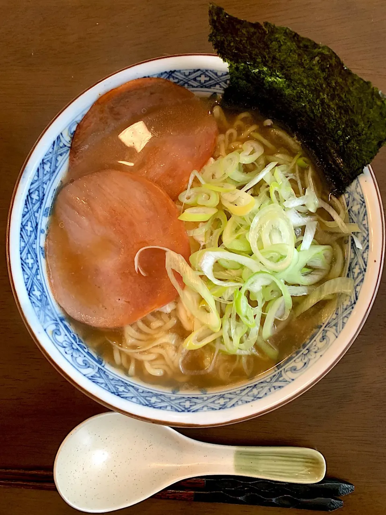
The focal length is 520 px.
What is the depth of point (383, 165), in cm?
30.1
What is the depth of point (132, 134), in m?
0.295
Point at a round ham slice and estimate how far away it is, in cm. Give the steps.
Position in the image: (112, 247)
Opposite edges: (99, 326), (123, 171)
Apparent span = √((123 − 99)² + (326 − 171)²) = 157 px
Real span ≈ 8.6 cm
Distance = focal length × real span / apparent span = 520 × 8.6 / 157 = 28.5 cm
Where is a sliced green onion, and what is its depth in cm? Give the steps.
Position in the image: (273, 235)
Opposite edges: (267, 206), (278, 271)
Apparent span = √((278 − 267)² + (271 − 206)²) = 66 px
Real span ≈ 3.5 cm
Distance = focal length × real span / apparent span = 520 × 3.5 / 66 = 27.6 cm
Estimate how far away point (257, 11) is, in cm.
31.5
